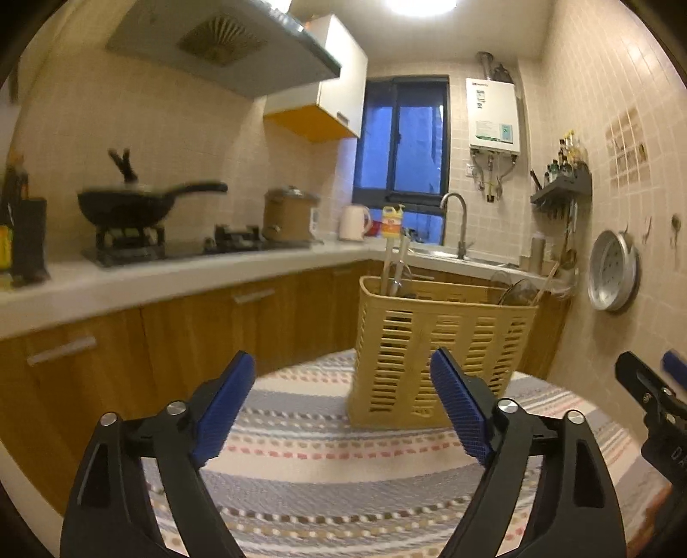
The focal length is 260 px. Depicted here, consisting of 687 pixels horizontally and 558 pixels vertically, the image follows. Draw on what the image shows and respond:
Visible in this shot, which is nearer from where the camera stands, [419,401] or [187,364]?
[419,401]

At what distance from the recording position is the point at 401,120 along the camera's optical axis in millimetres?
1690

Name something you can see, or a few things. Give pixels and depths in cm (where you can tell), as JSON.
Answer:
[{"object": "wooden handle", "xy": [547, 282]}, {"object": "striped cloth", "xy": [326, 468], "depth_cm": 19.2}, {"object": "metal steamer tray", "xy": [612, 271]}, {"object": "black pan", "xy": [129, 206], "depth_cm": 44.2}, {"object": "rice cooker", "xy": [288, 215], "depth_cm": 113.0}, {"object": "tap", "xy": [463, 227], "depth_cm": 143.0}]

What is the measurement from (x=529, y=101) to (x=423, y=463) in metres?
1.957

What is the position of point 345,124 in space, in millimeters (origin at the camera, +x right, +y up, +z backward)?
(12, 921, -1318)

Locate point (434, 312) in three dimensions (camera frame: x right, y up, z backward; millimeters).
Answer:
(76, -23, -212)

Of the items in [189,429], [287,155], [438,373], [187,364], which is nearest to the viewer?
[189,429]

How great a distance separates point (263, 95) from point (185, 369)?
1.281m

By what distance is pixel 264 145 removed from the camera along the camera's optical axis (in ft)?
4.129

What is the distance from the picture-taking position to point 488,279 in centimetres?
104.2

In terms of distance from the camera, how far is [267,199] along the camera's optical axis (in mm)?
1151

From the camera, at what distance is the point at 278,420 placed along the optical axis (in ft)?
0.804

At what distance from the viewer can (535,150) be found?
3.724 ft

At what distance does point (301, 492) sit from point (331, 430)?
83mm

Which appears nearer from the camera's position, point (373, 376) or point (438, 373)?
point (438, 373)

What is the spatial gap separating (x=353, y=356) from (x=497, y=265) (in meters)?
1.410

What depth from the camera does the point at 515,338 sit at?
22.5cm

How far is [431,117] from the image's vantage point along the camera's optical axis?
1.579 meters
